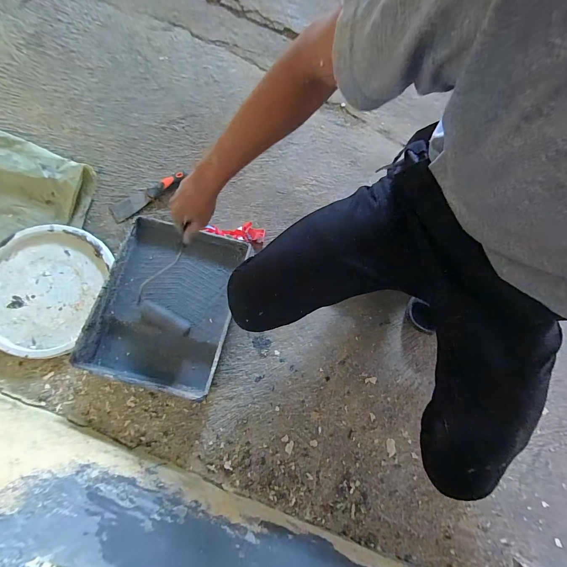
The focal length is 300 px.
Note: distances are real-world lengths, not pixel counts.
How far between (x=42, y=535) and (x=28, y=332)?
0.451 metres

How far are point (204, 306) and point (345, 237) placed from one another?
36.3 centimetres

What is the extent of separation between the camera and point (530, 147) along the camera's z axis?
0.179 m

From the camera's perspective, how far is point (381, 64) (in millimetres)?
206

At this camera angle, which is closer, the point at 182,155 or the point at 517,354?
the point at 517,354

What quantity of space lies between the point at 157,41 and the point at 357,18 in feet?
2.961

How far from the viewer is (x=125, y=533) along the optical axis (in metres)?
0.424

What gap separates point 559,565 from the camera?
0.648 metres

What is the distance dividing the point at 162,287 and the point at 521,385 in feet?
2.320

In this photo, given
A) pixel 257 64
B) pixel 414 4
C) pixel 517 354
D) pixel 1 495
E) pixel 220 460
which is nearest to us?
pixel 414 4

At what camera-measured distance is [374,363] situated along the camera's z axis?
70.1 centimetres

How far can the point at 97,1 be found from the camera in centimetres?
88.4

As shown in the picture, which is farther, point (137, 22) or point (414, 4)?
point (137, 22)

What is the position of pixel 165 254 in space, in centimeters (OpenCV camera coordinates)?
(-27.8, -6.8, 70.6)

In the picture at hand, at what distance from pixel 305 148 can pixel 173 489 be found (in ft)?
2.696

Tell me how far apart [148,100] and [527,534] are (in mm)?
1380

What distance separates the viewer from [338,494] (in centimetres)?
64.6

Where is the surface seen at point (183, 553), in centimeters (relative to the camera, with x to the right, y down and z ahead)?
(-14.4, 39.1, 43.4)

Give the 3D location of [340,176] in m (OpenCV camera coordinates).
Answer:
(0.149, -0.280, 0.788)

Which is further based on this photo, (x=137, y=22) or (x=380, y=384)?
(x=137, y=22)

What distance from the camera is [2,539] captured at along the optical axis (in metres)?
0.351

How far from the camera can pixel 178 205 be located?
0.507 meters

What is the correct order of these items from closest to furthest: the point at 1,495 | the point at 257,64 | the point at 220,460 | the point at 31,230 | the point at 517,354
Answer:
the point at 1,495 → the point at 517,354 → the point at 220,460 → the point at 31,230 → the point at 257,64
